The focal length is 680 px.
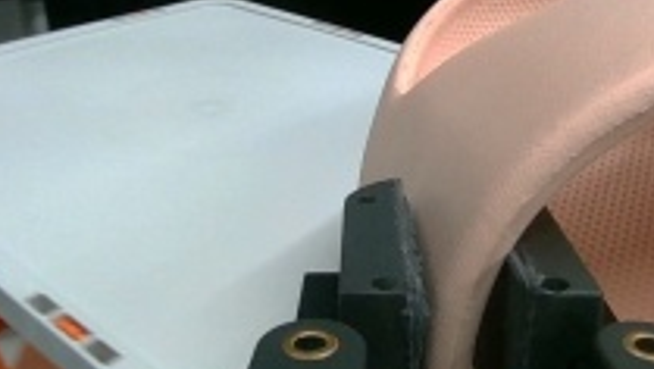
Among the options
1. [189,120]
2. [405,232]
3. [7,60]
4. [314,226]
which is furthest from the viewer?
[7,60]

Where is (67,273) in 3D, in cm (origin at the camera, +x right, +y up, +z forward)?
(-7.4, -2.5, 19.9)

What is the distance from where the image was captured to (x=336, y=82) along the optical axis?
328mm

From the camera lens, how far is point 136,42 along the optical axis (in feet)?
1.213

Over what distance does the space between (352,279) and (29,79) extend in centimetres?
28.8

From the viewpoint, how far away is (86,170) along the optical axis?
25.1 cm

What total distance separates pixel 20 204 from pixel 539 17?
18.6 centimetres

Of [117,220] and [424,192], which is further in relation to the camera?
[117,220]

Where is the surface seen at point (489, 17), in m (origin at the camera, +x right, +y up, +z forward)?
(0.043, 0.044, 0.178)

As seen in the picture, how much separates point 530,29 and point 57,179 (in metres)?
0.190

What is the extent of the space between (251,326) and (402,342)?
0.110 meters

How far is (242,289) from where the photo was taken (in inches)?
7.65

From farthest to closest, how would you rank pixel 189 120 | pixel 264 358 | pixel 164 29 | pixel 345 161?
pixel 164 29
pixel 189 120
pixel 345 161
pixel 264 358

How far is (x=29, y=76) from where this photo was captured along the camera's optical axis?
326mm

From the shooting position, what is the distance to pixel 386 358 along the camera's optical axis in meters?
0.077

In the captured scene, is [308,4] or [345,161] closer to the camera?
[345,161]

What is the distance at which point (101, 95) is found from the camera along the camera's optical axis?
0.310 meters

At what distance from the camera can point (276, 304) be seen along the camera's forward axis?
0.189 meters

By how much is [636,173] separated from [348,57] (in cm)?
20.2

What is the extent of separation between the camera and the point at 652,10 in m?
0.087

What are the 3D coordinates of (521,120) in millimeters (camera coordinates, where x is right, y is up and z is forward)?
(25, 8, 85)

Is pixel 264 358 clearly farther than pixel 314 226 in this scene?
No

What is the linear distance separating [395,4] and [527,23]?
157.9 cm
